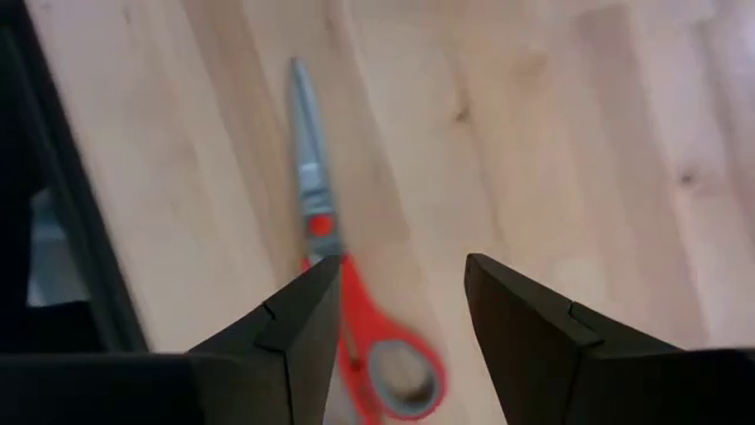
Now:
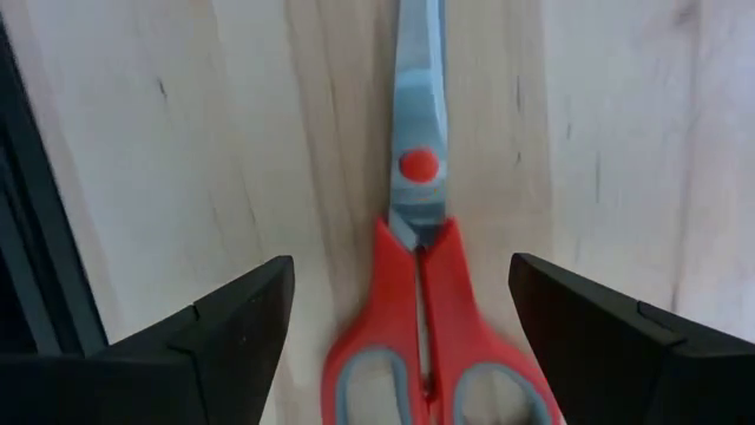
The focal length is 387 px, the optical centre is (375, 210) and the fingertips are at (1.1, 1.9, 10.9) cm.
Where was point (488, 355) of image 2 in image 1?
[388, 335]
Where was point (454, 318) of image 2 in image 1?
[356, 310]
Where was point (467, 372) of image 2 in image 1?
[375, 347]
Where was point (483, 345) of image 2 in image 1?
[381, 328]
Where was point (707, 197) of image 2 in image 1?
[508, 219]
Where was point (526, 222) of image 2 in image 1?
[396, 247]
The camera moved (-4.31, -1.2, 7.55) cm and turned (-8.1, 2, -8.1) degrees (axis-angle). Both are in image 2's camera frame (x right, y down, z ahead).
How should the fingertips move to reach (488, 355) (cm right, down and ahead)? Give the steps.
Same point in image 1: (388, 335)
Lens distortion: small
With the camera's turn undone = (388, 335) rotated by (8.1, -2, 8.1) degrees = (361, 277)
Disparity in x = 361 - 488 = -127 px
Pixels from centre = 361 - 375 = -14 px
Depth = (focal length * move right - pixels from centre * move ahead) / disparity = (387 * (-4.31) - (-14) * 7.55) / (-127) = (-1667.97 - (-105.7)) / (-127) = -1562.27 / (-127) = 12.3 cm
Right of the camera = (x - centre x) * depth / focal length = (488 - 375) * 12.3 / 387 = 3.6 cm
Down from the camera = (y - centre y) * depth / focal length = (355 - 210) * 12.3 / 387 = 4.6 cm
Offset = (right, down, depth) - fingertips = (3.6, 4.6, 12.3) - (1.1, 1.9, 10.9) = (2.5, 2.7, 1.4) cm
Between the fingers? no
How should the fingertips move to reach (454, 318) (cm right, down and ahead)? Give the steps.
Same point in image 1: (356, 310)
Lens distortion: small
With the camera's turn undone = (356, 310) rotated by (8.1, -2, 8.1) degrees = (333, 249)
Disparity in x = 333 - 454 = -121 px
Pixels from centre = 333 - 375 = -42 px
Depth = (focal length * move right - pixels from centre * move ahead) / disparity = (387 * (-4.31) - (-42) * 7.55) / (-121) = (-1667.97 - (-317.1)) / (-121) = -1350.87 / (-121) = 11.2 cm
Right of the camera = (x - centre x) * depth / focal length = (454 - 375) * 11.2 / 387 = 2.3 cm
Down from the camera = (y - centre y) * depth / focal length = (318 - 210) * 11.2 / 387 = 3.1 cm
Offset = (right, down, depth) - fingertips = (2.3, 3.1, 11.2) - (1.1, 1.9, 10.9) = (1.2, 1.2, 0.3) cm
Between the fingers? maybe
